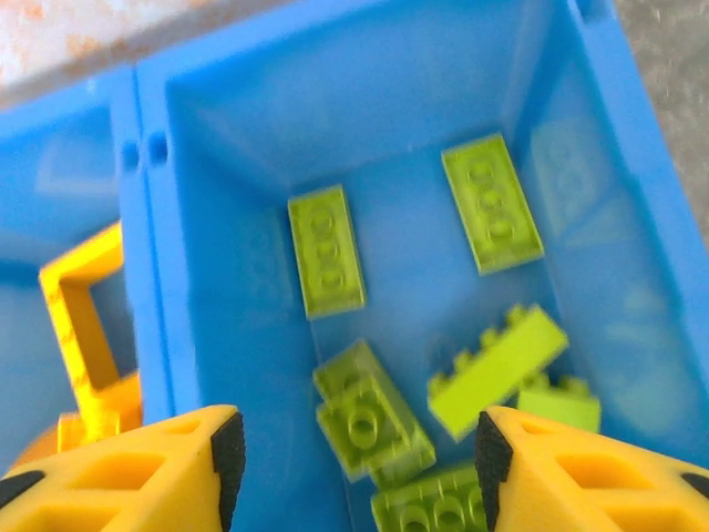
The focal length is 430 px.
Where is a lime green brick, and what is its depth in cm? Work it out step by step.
Pixel: (499, 222)
Opposite edges: (471, 143), (513, 265)
Span in the image = √((513 − 471)² + (265 − 143)²) = 129 px
Real span ≈ 6.5 cm
Distance from the camera = focal length × real span ÷ span in the image = 430 × 6.5 ÷ 129 = 21.7 cm
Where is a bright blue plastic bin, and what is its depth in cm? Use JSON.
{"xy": [308, 96], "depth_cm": 17.4}
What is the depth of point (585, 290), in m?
0.169
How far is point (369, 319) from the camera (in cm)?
23.1
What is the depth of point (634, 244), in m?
0.122
